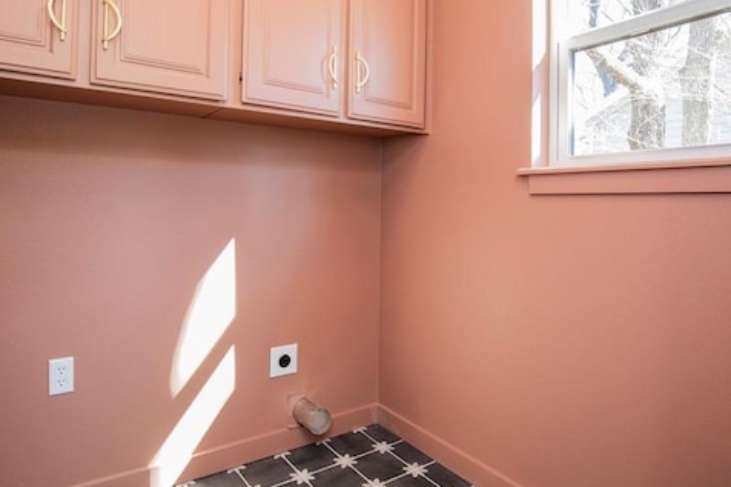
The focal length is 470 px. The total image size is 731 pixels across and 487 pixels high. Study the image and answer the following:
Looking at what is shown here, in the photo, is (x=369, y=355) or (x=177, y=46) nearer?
(x=177, y=46)

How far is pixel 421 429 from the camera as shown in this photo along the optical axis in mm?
2118

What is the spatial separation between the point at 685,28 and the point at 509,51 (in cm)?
51

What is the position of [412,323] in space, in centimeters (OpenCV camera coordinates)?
(20, 35, 216)

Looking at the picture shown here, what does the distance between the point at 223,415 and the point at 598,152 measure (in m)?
1.69

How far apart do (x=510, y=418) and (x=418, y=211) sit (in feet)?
2.88

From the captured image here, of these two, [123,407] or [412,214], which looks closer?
[123,407]

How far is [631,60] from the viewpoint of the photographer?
1.51m

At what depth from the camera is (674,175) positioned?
1314mm

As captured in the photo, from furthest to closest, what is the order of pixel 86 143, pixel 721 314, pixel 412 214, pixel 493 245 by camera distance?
pixel 412 214, pixel 493 245, pixel 86 143, pixel 721 314

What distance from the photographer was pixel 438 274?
2017mm

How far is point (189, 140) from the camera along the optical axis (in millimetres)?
1719

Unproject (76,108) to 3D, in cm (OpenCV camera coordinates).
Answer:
(-98, -46, 148)

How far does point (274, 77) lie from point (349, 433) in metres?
1.62

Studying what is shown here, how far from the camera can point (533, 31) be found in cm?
162

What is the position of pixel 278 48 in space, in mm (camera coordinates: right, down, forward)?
(-302, -676, 1559)

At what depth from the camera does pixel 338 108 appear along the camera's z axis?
68.1 inches

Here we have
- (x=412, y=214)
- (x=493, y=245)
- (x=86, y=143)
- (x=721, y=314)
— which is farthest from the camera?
(x=412, y=214)

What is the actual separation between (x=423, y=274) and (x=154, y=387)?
1.17 m

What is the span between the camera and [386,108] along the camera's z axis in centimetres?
187

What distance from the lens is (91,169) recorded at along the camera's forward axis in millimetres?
1529

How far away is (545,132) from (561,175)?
0.65ft
